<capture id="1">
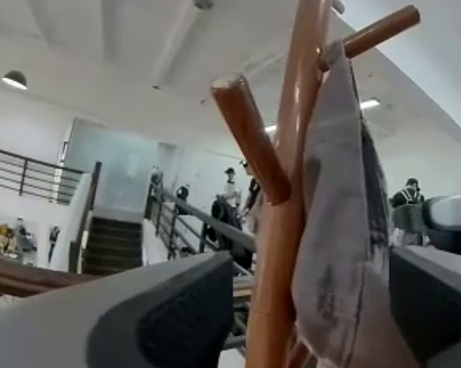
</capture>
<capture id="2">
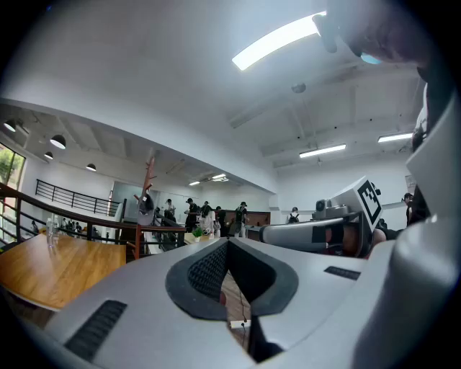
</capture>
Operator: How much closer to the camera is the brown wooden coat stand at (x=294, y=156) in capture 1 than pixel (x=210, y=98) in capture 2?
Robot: 6.4 feet
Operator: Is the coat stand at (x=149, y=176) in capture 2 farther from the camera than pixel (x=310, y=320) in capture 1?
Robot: Yes
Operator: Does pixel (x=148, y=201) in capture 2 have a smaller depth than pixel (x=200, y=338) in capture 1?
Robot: No
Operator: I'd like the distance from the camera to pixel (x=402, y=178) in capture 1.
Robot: 12.1 feet
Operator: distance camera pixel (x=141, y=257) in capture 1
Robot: 17.6 feet
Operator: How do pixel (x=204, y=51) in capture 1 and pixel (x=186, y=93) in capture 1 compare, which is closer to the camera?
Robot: Pixel (x=204, y=51) in capture 1
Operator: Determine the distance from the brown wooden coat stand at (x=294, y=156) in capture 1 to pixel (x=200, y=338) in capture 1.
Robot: 0.3 feet
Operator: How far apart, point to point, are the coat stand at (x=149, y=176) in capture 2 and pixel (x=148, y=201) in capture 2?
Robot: 0.7 feet
